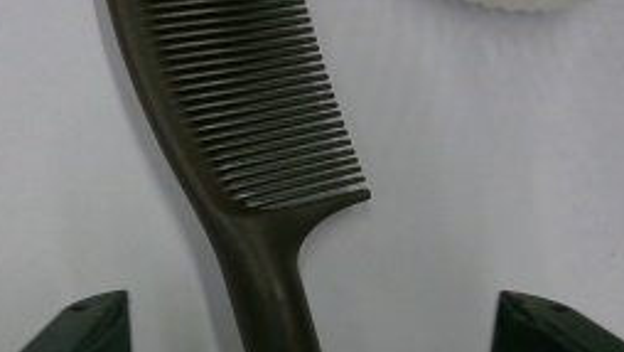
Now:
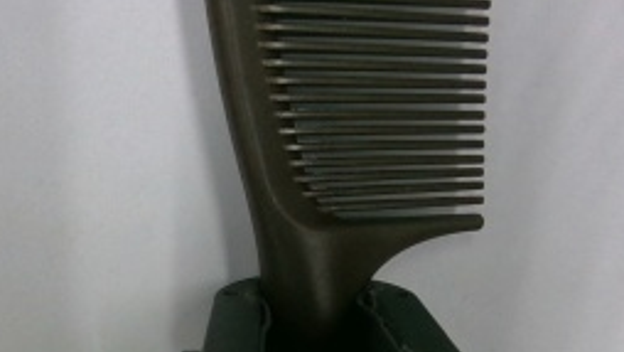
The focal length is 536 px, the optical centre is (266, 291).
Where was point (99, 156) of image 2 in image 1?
[90, 206]
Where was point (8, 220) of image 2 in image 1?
[33, 262]
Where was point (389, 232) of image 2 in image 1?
[300, 212]
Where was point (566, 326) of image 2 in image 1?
[467, 267]
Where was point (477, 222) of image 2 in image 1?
[366, 194]
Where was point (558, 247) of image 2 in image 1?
[437, 209]
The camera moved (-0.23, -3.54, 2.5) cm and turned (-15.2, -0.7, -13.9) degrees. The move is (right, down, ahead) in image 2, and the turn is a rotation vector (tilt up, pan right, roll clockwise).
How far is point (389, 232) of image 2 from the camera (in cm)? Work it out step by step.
In image 1: (300, 212)
Lens distortion: small
Without the rotation = (300, 212) rotated by (15.2, 0.7, 13.9) degrees = (347, 71)
Parallax in y = 71 − 232 = -161 px
Pixels from centre = 71 − 291 = -220 px
Depth = (focal length × move down − pixels from centre × move ahead) / parallax = (536 × (-3.54) − (-220) × 2.5) / (-161) = (-1897.44 − (-550)) / (-161) = -1347.44 / (-161) = 8.4 cm
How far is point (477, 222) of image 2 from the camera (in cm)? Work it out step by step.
In image 1: (366, 194)
Lens distortion: small
Without the rotation = (366, 194) rotated by (15.2, 0.7, 13.9) degrees = (422, 68)
Parallax in y = 68 − 222 = -154 px
Pixels from centre = 68 − 291 = -223 px
Depth = (focal length × move down − pixels from centre × move ahead) / parallax = (536 × (-3.54) − (-223) × 2.5) / (-154) = (-1897.44 − (-557.5)) / (-154) = -1339.94 / (-154) = 8.7 cm
